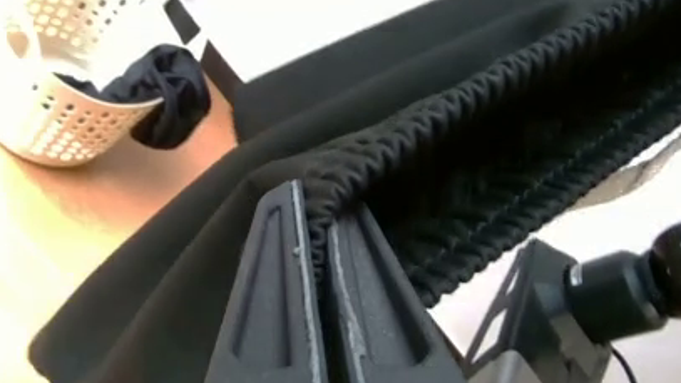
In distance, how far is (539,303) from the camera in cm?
58.7

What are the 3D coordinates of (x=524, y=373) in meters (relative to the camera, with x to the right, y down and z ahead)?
(0.163, 0.164, 0.501)

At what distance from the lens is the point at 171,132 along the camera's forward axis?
3.763 feet

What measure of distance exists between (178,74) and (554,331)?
870mm

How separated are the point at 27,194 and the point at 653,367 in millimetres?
1535

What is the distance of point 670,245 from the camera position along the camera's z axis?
57.2 cm

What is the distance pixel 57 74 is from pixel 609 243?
1.43 metres

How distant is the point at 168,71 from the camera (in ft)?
3.68

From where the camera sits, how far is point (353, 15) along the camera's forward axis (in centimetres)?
149.3

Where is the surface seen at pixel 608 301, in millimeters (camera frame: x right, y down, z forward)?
(271, 114, 585)

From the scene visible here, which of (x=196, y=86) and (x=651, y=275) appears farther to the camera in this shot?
(x=196, y=86)

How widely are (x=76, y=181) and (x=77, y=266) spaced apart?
8.59 inches

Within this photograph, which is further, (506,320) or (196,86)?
(196,86)

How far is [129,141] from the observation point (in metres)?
1.39

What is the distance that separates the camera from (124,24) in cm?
125.1

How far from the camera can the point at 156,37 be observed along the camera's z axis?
1.28 metres

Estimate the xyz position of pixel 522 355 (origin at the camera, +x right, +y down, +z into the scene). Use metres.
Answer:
(0.167, 0.152, 0.517)

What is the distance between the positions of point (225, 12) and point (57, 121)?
77.6 centimetres

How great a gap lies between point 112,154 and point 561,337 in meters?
1.13

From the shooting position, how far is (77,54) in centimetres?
126.7
